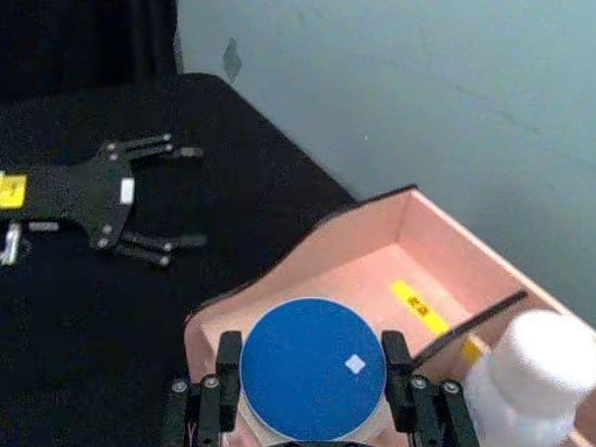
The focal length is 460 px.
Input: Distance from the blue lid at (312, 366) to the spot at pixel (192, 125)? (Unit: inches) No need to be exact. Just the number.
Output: 22
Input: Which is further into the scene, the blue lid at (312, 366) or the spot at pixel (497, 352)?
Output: spot at pixel (497, 352)
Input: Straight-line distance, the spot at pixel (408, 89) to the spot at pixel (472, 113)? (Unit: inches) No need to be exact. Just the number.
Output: 3
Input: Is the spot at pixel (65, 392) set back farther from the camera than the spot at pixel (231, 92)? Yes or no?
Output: No.
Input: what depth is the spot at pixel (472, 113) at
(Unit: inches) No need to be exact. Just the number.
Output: 15
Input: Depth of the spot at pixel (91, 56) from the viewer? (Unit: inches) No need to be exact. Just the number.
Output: 34
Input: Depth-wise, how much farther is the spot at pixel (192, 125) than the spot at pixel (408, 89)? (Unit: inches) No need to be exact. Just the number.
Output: 9
